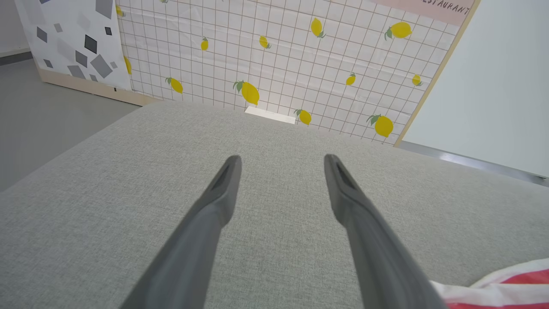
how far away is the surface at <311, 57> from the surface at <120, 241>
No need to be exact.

approx 0.78 m

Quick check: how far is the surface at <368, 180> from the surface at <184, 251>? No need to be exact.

About 0.28 m, straight-line.

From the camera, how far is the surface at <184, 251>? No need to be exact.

Approximately 0.06 m.

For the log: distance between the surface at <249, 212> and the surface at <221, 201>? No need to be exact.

I get 0.14 m.

